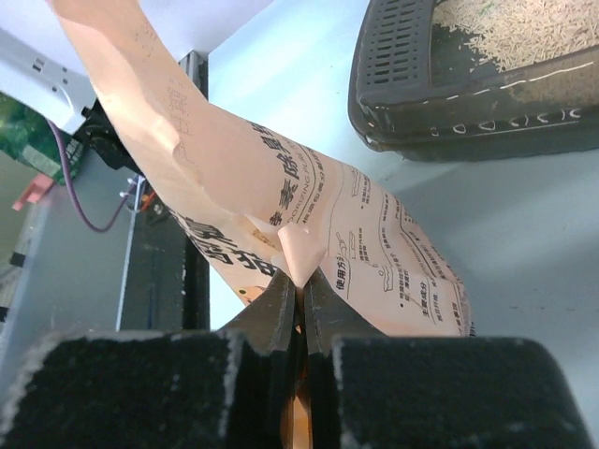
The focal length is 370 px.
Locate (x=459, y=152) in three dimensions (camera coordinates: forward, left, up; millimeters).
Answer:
(290, -124, 60)

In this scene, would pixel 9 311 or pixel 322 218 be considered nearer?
pixel 322 218

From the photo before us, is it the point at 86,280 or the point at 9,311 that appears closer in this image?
the point at 86,280

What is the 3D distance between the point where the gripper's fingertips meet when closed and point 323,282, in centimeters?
3.5

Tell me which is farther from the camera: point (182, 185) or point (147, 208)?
point (147, 208)

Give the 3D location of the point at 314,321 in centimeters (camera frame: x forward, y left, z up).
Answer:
(8.5, -0.3, -2.2)

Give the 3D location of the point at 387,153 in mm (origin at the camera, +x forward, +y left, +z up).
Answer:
(364, -83, 73)

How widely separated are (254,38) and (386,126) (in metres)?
0.450

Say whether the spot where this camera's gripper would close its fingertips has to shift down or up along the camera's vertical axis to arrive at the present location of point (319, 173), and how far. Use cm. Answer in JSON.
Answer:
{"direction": "up", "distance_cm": 4.4}

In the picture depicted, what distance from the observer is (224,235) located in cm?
13.6

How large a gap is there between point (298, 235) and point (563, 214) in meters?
0.226

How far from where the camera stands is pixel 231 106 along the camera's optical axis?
57.5 cm

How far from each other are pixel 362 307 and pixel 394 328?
18 mm

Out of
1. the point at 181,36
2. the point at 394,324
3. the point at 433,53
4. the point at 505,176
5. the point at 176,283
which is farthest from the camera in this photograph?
the point at 181,36

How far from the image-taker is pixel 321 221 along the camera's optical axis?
172mm

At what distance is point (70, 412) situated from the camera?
30mm

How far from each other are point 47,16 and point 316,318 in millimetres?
836

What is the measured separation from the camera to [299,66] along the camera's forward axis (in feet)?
1.692

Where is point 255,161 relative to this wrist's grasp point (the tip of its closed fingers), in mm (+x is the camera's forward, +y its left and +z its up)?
(2, 18, 44)

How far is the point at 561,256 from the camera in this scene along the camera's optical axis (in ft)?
0.804

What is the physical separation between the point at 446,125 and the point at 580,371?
17.5cm

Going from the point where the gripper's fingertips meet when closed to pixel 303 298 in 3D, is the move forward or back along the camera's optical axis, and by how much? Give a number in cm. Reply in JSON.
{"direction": "back", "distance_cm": 4.5}

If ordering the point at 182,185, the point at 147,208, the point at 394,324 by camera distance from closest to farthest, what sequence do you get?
the point at 182,185 → the point at 394,324 → the point at 147,208

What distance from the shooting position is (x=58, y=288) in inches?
25.35

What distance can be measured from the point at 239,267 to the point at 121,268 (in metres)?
0.477

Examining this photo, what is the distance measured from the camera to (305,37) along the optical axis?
540mm

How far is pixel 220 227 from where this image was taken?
13.4 cm
